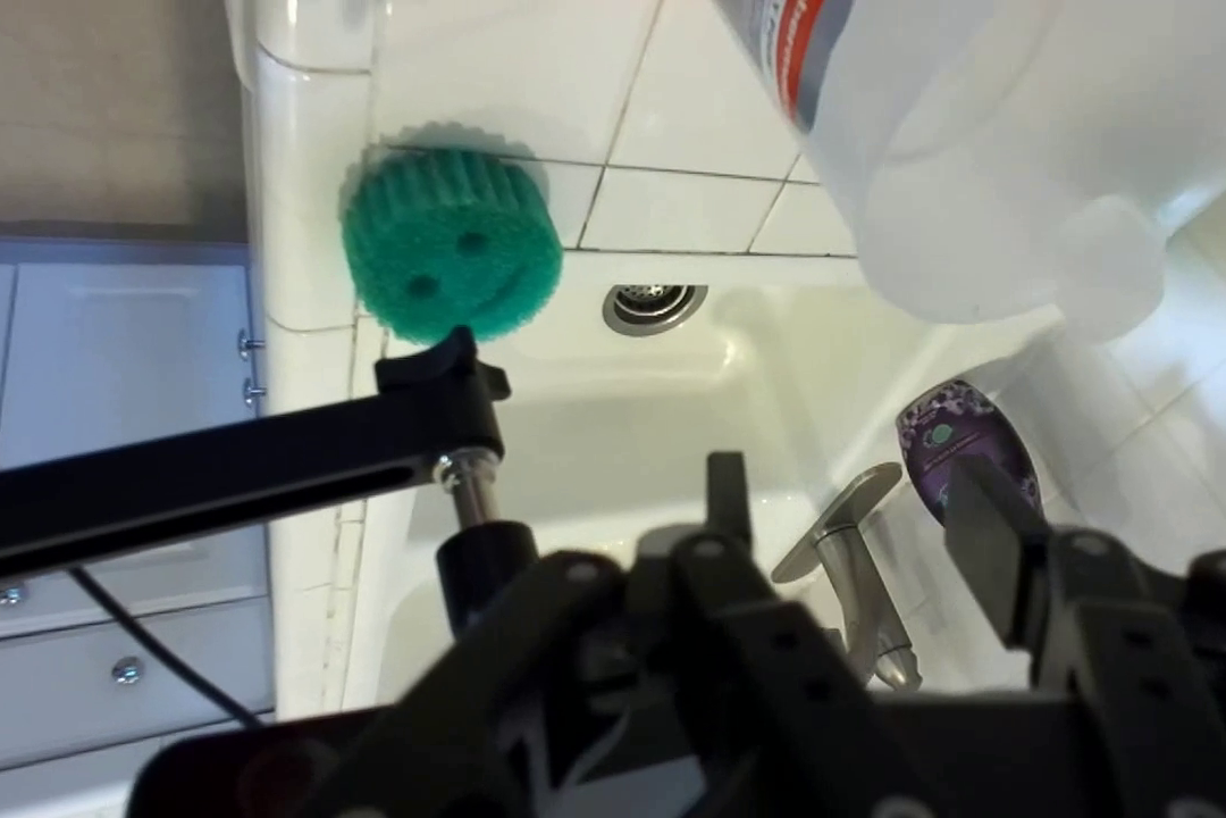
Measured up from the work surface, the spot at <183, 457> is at 7 inches.
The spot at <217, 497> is 7 inches above the work surface.
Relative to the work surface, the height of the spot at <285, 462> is 7 inches.
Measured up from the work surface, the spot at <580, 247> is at 0 inches.
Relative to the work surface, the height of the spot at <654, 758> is 11 inches.
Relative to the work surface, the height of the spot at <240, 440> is 7 inches.
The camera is 13 inches above the work surface.
